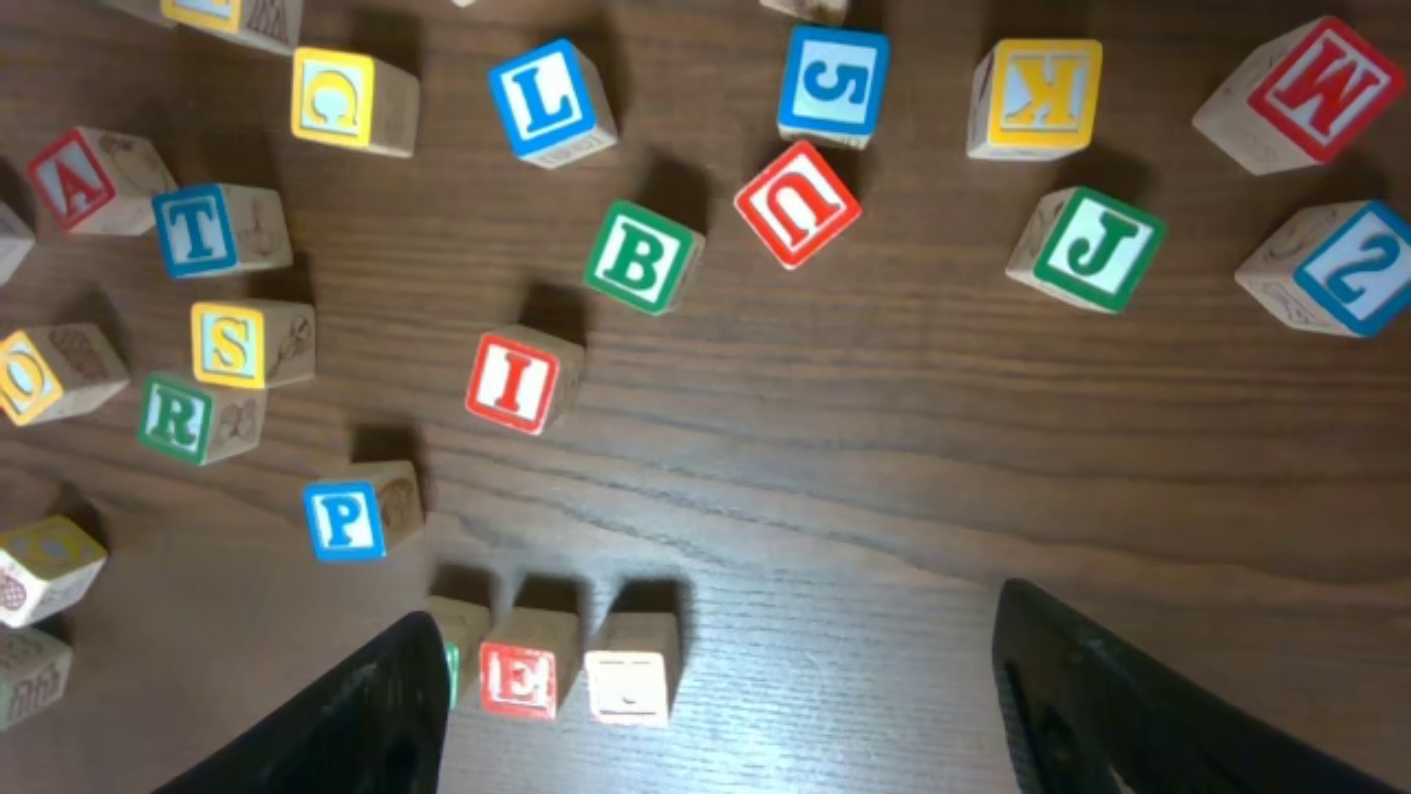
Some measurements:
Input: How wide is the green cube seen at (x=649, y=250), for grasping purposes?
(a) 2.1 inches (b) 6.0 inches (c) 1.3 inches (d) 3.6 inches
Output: (c) 1.3 inches
